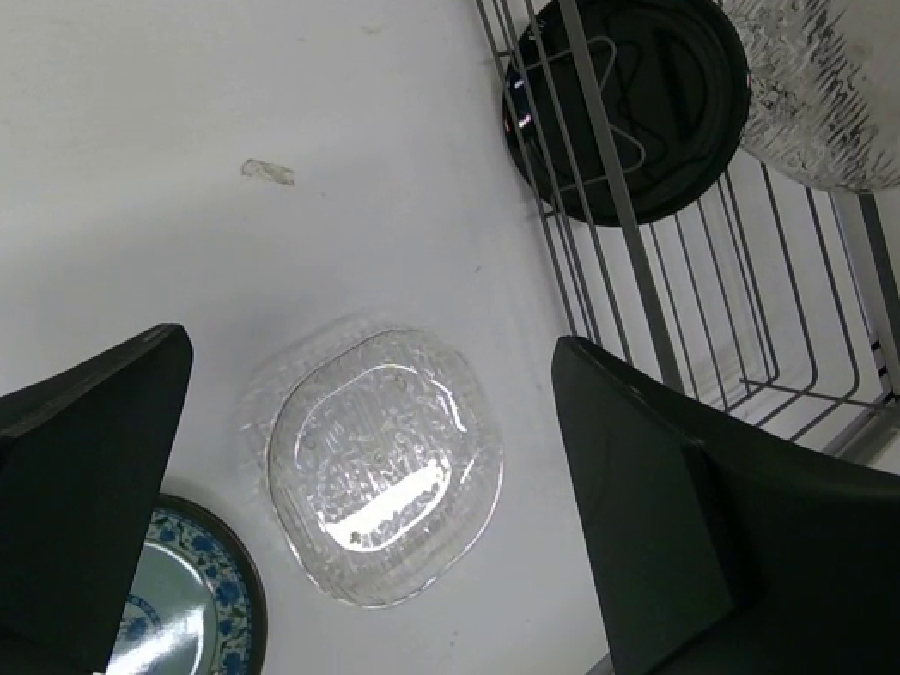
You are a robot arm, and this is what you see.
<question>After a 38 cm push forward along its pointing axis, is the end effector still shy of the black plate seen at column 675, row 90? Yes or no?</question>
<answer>No</answer>
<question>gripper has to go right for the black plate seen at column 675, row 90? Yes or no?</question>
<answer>Yes</answer>
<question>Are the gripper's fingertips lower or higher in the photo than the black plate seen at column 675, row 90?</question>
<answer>Lower</answer>
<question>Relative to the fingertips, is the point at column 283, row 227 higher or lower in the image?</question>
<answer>Higher</answer>
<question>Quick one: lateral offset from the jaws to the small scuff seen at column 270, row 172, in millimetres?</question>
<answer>64 mm to the left</answer>
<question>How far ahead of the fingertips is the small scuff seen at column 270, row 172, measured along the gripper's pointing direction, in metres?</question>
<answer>0.195 m</answer>
